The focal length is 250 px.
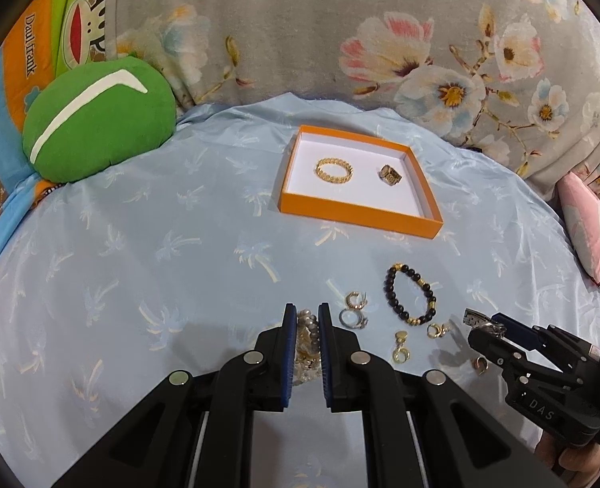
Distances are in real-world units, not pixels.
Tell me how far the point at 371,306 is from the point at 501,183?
1.603 feet

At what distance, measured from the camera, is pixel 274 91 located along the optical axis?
45.2 centimetres

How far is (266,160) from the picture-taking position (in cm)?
36.8

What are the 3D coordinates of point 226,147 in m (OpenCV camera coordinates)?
(-0.123, -0.161, 0.376)

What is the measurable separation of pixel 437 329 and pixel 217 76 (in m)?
0.586

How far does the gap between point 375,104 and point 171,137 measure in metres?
0.441

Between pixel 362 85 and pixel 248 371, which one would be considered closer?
pixel 248 371

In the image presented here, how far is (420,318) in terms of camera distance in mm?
204

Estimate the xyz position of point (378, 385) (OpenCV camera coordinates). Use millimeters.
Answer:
(22, 40, 58)

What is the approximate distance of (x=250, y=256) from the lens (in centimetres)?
23.9

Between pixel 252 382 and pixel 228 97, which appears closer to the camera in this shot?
pixel 252 382

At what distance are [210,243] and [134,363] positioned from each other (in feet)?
0.466

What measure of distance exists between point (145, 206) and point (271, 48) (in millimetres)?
378

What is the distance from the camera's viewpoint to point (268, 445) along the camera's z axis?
0.123 m

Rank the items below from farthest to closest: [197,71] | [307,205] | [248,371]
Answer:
[197,71]
[307,205]
[248,371]

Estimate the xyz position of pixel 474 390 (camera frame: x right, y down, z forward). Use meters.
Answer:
(0.160, 0.136, 0.154)

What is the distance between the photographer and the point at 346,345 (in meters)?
0.083

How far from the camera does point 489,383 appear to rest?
15.7cm

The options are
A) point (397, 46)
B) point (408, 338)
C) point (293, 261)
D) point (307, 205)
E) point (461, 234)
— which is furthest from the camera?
point (397, 46)

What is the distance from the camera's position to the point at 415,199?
348mm

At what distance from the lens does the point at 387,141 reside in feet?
1.318

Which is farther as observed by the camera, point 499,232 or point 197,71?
point 197,71

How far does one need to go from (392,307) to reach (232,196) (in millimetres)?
227
